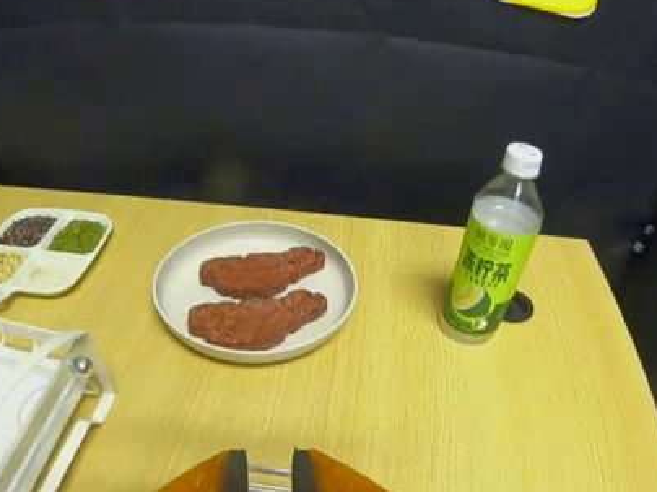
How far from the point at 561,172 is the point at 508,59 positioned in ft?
0.706

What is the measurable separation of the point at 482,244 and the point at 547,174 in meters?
0.384

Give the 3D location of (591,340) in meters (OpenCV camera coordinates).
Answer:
(0.269, 0.109, 0.489)

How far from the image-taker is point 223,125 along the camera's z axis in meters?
0.678

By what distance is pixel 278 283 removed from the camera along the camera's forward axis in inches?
20.35

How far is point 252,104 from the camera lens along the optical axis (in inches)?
25.97

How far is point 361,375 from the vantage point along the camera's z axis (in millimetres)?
448

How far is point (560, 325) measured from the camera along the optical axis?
50.6 centimetres

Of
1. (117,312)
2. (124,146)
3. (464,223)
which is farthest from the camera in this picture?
(464,223)

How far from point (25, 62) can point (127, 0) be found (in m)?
0.184

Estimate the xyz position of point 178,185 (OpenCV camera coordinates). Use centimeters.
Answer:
(-21.5, -10.0, 74.1)

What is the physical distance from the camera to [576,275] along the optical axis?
574 mm

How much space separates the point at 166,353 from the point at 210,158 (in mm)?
359

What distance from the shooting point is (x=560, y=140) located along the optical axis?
69.0 centimetres

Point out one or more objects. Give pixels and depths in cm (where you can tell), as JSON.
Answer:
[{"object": "green bottle", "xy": [495, 246], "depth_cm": 41.2}, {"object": "white plate", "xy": [181, 289], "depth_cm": 51.2}, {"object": "perforated metal basket", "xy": [272, 489]}]

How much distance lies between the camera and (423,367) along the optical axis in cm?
45.8

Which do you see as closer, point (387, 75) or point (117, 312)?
point (117, 312)

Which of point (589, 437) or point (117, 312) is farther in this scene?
point (117, 312)
